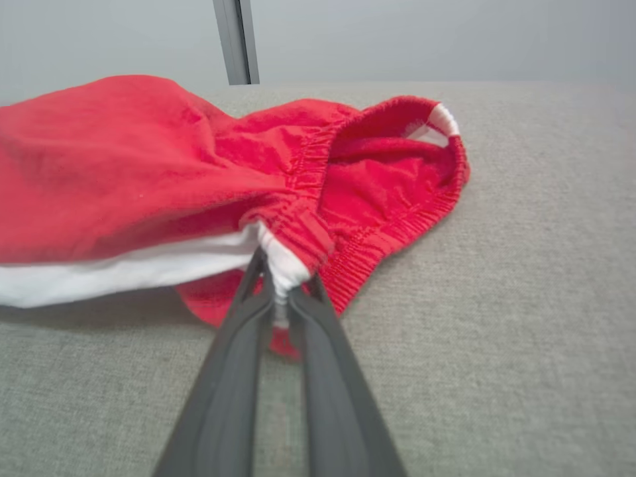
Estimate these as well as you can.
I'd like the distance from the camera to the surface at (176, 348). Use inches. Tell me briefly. The surface at (176, 348) is at a depth of 5.2in.
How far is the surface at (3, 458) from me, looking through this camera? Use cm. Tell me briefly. The surface at (3, 458) has a depth from the camera of 10.3cm.
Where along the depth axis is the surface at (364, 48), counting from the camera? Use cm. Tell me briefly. In this image, the depth of the surface at (364, 48) is roughly 56.8cm.
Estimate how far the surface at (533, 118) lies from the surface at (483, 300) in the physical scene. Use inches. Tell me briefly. The distance from the surface at (483, 300) to the surface at (533, 118) is 7.8in.
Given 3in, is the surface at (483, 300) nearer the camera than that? No
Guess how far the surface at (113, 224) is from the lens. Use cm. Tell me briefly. The surface at (113, 224) is at a depth of 11.2cm.
